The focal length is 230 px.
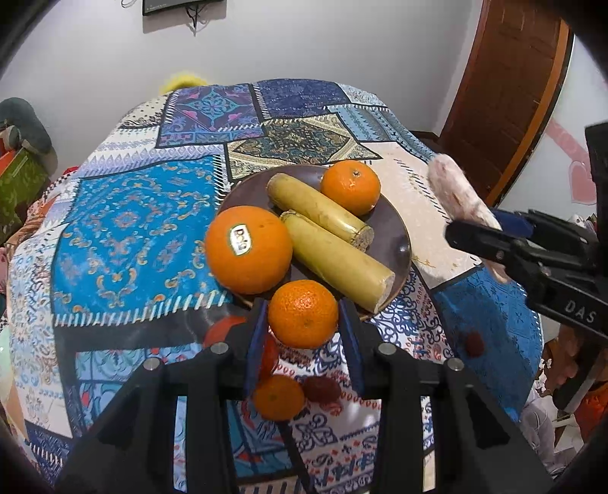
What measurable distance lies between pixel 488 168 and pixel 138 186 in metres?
2.085

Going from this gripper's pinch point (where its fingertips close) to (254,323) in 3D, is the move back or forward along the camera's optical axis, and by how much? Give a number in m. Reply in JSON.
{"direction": "back", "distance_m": 0.035}

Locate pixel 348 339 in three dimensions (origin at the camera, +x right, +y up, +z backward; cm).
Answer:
(1.8, -3.9, -9.0)

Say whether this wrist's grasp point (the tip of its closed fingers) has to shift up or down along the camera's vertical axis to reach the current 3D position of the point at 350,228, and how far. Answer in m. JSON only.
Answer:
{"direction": "up", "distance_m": 0.049}

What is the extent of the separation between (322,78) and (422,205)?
4.166 feet

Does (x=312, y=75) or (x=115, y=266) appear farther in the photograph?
(x=312, y=75)

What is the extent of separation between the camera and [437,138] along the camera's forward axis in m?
1.831

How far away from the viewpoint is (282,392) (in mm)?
128

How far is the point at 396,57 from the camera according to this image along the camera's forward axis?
1116mm

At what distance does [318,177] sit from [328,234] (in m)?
0.110

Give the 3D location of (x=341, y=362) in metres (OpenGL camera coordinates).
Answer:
(0.029, -0.091, -0.164)

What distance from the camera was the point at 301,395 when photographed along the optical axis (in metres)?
0.132

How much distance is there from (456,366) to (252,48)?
53.29 inches

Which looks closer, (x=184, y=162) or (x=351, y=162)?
(x=351, y=162)

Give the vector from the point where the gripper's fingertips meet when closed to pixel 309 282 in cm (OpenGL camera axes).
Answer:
(0.3, 1.5, 1.2)

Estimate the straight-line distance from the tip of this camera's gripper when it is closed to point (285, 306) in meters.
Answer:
0.024

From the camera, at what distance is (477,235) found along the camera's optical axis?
105 mm

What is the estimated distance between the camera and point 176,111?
0.357 meters

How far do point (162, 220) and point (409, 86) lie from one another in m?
1.884

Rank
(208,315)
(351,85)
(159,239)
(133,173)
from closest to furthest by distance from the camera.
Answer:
1. (208,315)
2. (159,239)
3. (133,173)
4. (351,85)

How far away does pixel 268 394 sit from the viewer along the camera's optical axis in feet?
0.413

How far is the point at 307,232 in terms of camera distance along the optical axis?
7.42 inches

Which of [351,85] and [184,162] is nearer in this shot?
[184,162]

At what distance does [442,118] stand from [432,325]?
2.256 m

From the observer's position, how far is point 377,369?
0.070 metres

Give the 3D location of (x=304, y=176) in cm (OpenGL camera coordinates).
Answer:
(-0.1, 8.0, -26.9)

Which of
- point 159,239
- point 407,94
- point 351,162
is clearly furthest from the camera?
point 407,94
